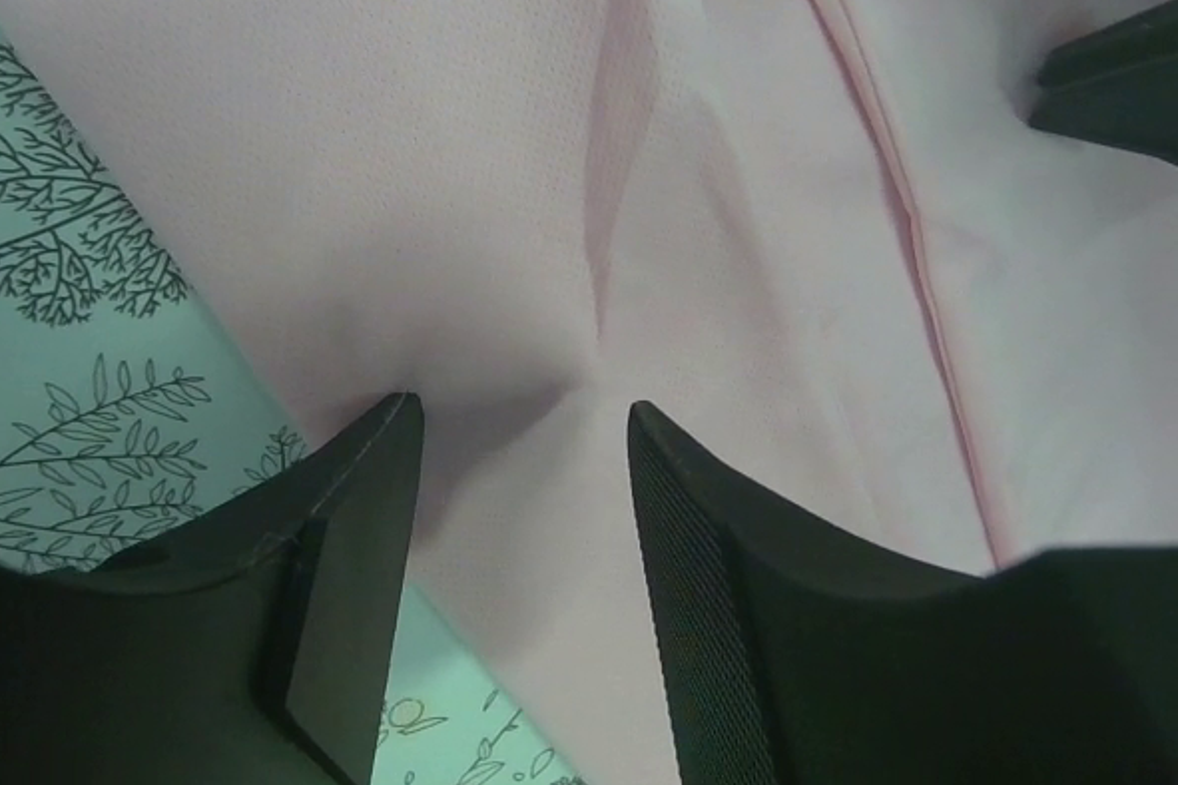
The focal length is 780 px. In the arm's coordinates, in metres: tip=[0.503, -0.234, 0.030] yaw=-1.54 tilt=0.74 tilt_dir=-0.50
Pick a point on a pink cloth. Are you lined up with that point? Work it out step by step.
Pink cloth: at (543, 134)
Where the gripper would land, going straight down: (499, 399)
Offset right in the image ~ 0.009 m
Offset up in the image ~ 0.052 m
Image right, in the arm's axes = (cos(yaw), sin(yaw)) = (cos(-1.54), sin(-1.54)) = (0.031, -1.000)
Image up, in the arm's axes = (-sin(yaw), cos(yaw)) = (1.000, 0.031)
Move = offset right * image right + offset up * image up = 0.009 * (0.031, -1.000) + 0.052 * (1.000, 0.031) = (0.052, -0.007) m
New position = tip + move = (0.503, -0.234) + (0.052, -0.007) = (0.555, -0.241) m
Distance to move = sqrt(0.052**2 + (-0.007)**2) = 0.052 m
Lined up (within 0.02 m)? 0.052 >= 0.02, so no
